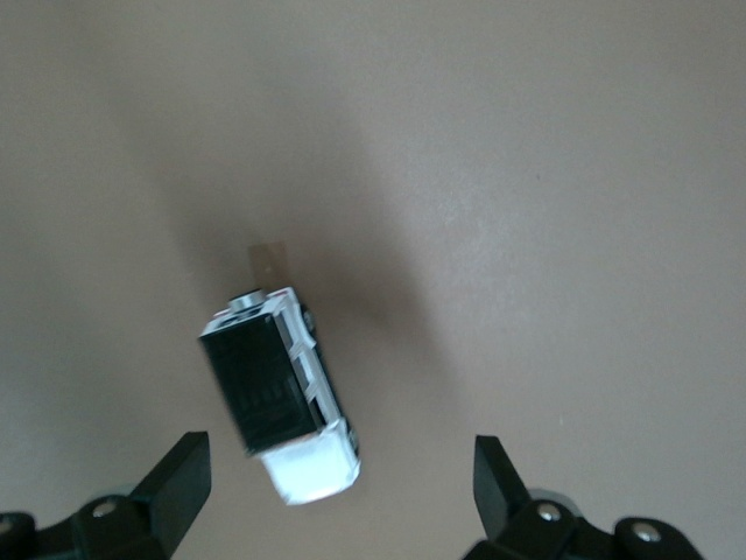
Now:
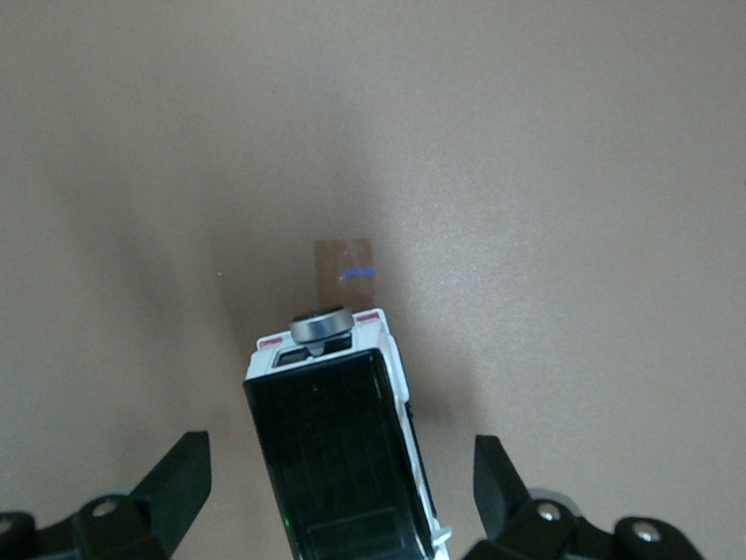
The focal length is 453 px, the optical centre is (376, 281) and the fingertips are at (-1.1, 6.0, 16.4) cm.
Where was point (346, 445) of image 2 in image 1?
[259, 369]
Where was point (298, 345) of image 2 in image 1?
[234, 315]
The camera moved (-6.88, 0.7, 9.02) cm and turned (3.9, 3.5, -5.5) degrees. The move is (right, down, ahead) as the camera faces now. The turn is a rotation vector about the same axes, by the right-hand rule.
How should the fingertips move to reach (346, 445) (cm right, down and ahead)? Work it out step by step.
Same point in image 1: (259, 369)
Lens distortion: small
With the camera's turn undone = (259, 369) rotated by (-3.9, -3.5, 5.5) degrees = (217, 390)
Disparity in x = 217 - 346 = -129 px
Pixels from centre = 217 - 376 = -159 px
Depth = (focal length * move right - pixels from centre * move ahead) / disparity = (453 * (-6.88) - (-159) * 9.02) / (-129) = (-3116.64 - (-1434.18)) / (-129) = -1682.46 / (-129) = 13.0 cm
Right of the camera = (x - centre x) * depth / focal length = (346 - 376) * 13.0 / 453 = -0.9 cm
Down from the camera = (y - centre y) * depth / focal length = (445 - 281) * 13.0 / 453 = 4.7 cm
From the fingertips = (right, down, depth) - fingertips = (-0.9, 4.7, 13.0) - (-1.1, 6.0, 16.4) = (0.2, -1.3, -3.4) cm
If I closed now, would that point be between the fingertips? maybe
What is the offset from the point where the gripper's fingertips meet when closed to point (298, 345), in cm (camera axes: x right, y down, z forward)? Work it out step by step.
Same point in image 1: (234, 315)
Lens distortion: small
With the camera's turn undone = (234, 315) rotated by (-3.9, -3.5, 5.5) degrees = (198, 332)
Disparity in x = 198 - 298 = -100 px
Pixels from centre = 198 - 376 = -178 px
Depth = (focal length * move right - pixels from centre * move ahead) / disparity = (453 * (-6.88) - (-178) * 9.02) / (-100) = (-3116.64 - (-1605.56)) / (-100) = -1511.08 / (-100) = 15.1 cm
Right of the camera = (x - centre x) * depth / focal length = (298 - 376) * 15.1 / 453 = -2.6 cm
Down from the camera = (y - centre y) * depth / focal length = (345 - 281) * 15.1 / 453 = 2.1 cm
From the fingertips = (right, down, depth) - fingertips = (-2.6, 2.1, 15.1) - (-1.1, 6.0, 16.4) = (-1.5, -3.9, -1.3) cm
If I closed now, would that point be between the fingertips? no
